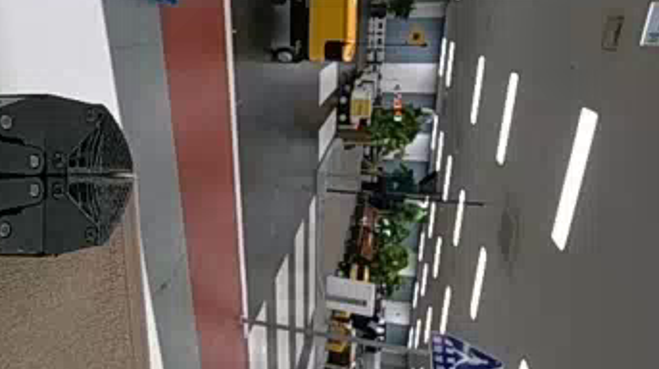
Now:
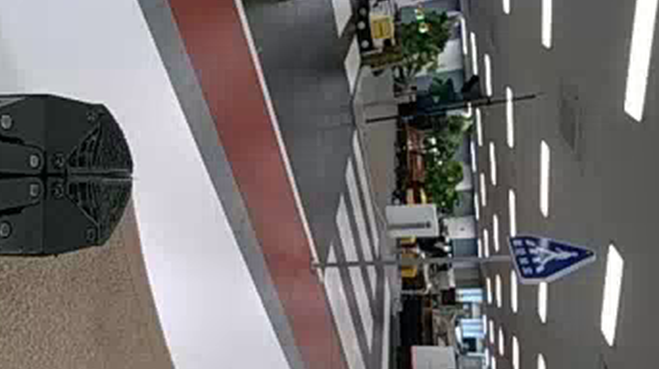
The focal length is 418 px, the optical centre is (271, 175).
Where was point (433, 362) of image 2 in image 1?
out of view
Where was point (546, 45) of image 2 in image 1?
[499, 161]
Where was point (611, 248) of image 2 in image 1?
[523, 364]
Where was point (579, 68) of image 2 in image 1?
[522, 189]
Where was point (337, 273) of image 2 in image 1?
[263, 333]
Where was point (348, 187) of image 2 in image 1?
[295, 249]
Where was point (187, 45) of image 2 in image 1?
[170, 84]
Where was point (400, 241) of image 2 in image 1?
[335, 313]
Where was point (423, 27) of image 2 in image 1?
[398, 116]
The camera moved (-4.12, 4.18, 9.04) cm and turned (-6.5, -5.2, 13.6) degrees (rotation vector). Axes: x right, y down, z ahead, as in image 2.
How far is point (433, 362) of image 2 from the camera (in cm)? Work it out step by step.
Match in image 1: out of view, so can't triangulate
Depth ≈ 746.6 cm
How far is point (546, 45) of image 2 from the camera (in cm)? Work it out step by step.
Match in image 1: (499, 161)
Lens distortion: small
Corrected for the turn = (499, 161) rotated by (6.5, 5.2, -13.6) degrees = (539, 49)
Shift in x = 539 - 546 = -7 px, too small to triangulate
Depth ≈ 537.0 cm
